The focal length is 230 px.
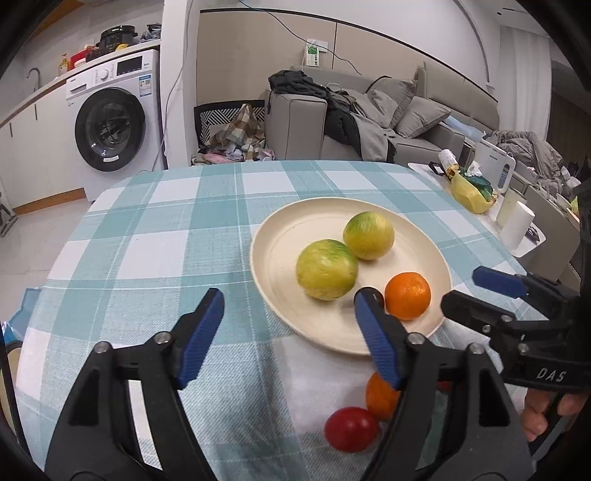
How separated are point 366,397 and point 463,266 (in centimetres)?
23.1

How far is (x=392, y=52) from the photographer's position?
152.6cm

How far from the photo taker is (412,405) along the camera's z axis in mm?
41

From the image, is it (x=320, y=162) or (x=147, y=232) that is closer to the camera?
(x=147, y=232)

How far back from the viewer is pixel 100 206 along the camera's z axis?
29.2cm

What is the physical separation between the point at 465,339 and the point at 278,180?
356 millimetres

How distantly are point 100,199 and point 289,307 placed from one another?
0.391m

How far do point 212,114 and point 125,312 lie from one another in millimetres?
1850

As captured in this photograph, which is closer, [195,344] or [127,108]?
[195,344]

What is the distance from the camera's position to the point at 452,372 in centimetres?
5.4

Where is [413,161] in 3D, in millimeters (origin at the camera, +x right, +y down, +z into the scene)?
(812, -463, 1273)

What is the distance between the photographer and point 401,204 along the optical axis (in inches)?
13.97

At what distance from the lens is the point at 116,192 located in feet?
1.090

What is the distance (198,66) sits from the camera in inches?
55.06

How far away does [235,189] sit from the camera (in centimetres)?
34.9

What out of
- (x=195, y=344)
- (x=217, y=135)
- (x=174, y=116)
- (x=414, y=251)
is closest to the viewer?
(x=195, y=344)

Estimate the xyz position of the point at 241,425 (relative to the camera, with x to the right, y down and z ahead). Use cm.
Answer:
(-3.2, 12.7, 10.7)
